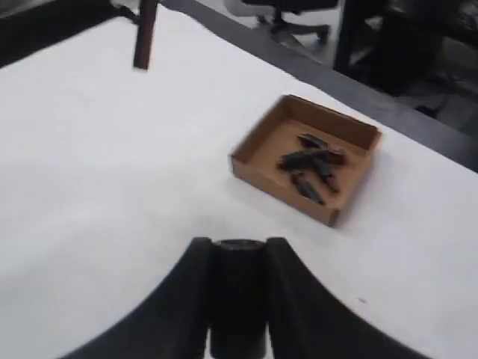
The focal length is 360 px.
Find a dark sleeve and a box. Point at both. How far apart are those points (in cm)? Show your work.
Dark sleeve: pixel (237, 295), depth ≈ 10.3 cm
Box: pixel (261, 153), depth ≈ 53.4 cm
Difference in the image plane ≈ 6.2 cm
Depth difference = 53.4 - 10.3 = 43.1 cm
Total distance = √(difference in the image plane² + depth difference²) = √(6.2² + 43.1²) = 43.5 cm
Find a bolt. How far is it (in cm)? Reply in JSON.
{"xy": [143, 34], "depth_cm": 25.4}
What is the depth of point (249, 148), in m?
0.51
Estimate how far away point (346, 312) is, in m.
0.08
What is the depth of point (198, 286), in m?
0.09
